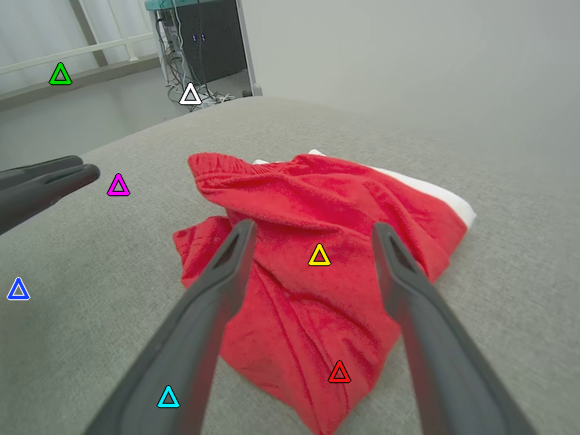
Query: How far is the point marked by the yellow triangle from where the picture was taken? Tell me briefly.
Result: Around 5.8 in.
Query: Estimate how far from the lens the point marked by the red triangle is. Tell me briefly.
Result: Approximately 4.7 in.
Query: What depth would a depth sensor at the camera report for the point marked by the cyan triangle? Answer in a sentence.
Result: The point marked by the cyan triangle sits about 2.2 in away.
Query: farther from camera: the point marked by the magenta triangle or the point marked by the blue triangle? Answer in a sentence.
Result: The farther one is the point marked by the magenta triangle.
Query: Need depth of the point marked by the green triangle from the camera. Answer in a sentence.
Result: I'd say 76.2 in.
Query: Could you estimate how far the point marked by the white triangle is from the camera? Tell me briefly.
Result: 68.8 in.
